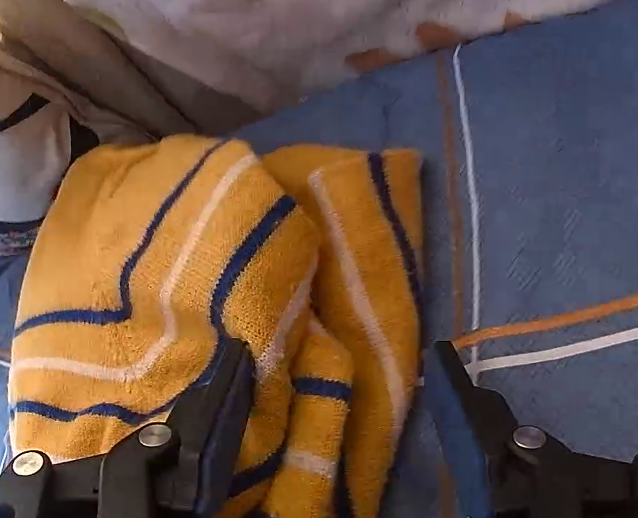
Distance of the spot at pixel [634, 37] relative to the spot at pixel [611, 241] (millimeters)? Roughly is fine.
93 millimeters
At what distance from the camera does the spot at pixel [581, 318] appear (millimeters)? Roughly is fine.
111 millimeters
i need the depth for the spot at pixel [428, 124]
[millimeters] Roughly is fine.
173 millimeters
From the camera's point of view, is the spot at pixel [611, 241] more than 50 millimeters away? (Y/N)
Y
Depth to the spot at pixel [359, 317], please. [millimeters] Roughly is fine.
134 millimeters
What's the depth to the spot at pixel [634, 37] (millimeters)? Roughly is fine.
127 millimeters
What depth would a depth sensor at the camera report for the spot at pixel [574, 412] (millimeters)? Roughly is fine.
102 millimeters
